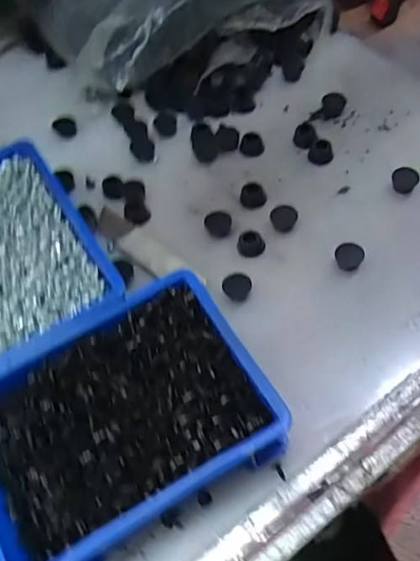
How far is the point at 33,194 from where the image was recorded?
1.423 feet

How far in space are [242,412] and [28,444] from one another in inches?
5.41

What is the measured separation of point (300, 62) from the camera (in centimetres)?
57.0

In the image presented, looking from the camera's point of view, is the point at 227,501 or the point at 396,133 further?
the point at 396,133

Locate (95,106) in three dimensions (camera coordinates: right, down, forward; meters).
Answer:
(-0.109, -0.166, 0.539)

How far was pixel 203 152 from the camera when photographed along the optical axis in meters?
0.510

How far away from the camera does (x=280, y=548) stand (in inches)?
11.79

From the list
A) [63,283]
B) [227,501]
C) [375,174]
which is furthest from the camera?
[375,174]

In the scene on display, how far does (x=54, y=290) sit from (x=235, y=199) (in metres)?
0.188

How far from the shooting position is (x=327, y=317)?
1.328ft

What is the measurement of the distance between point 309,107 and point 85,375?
1.188 feet

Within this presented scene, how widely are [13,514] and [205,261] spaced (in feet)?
0.803

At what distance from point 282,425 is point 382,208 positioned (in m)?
0.247

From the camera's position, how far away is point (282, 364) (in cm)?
39.6

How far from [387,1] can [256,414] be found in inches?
19.89

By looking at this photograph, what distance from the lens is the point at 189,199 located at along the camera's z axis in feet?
1.577

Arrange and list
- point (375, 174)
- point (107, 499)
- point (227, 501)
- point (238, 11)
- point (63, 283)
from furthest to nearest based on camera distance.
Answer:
point (238, 11)
point (375, 174)
point (63, 283)
point (227, 501)
point (107, 499)

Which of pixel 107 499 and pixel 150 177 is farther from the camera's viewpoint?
pixel 150 177

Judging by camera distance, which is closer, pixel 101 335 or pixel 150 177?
pixel 101 335

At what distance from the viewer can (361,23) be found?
60.2cm

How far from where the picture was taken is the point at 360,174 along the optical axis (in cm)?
47.8

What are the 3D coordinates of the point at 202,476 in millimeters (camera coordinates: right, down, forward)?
(-5, 120, 283)

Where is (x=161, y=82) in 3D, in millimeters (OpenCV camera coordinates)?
(-44, -189, 532)
